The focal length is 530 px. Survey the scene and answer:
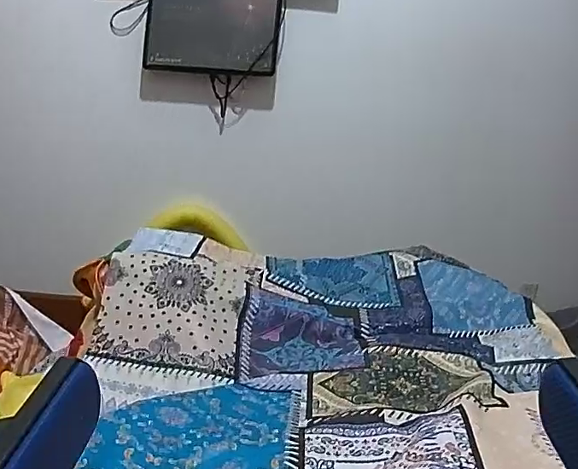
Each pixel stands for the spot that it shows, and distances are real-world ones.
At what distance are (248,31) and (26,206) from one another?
0.925 meters

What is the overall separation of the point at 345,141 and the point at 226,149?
380mm

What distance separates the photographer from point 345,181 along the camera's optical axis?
1.697 metres

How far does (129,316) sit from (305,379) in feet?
0.944

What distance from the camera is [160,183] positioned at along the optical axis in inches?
64.65

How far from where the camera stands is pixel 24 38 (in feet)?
4.796

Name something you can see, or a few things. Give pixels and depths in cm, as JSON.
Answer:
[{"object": "patchwork bedspread", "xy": [403, 347], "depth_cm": 73.1}]

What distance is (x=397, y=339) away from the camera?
33.22 inches

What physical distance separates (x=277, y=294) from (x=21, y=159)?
1142 mm

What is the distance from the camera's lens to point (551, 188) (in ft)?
5.834

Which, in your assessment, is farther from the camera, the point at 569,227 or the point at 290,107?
the point at 569,227

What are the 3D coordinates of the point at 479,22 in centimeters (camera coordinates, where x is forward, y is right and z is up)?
(158.9, 63.9, 71.6)

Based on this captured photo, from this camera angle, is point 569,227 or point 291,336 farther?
point 569,227

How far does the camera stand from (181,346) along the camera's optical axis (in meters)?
0.740

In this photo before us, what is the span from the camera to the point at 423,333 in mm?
873

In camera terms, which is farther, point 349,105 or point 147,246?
point 349,105

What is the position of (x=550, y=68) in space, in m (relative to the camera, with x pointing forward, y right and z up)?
(1.653, 0.935, 0.594)

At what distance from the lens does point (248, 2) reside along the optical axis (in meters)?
1.442
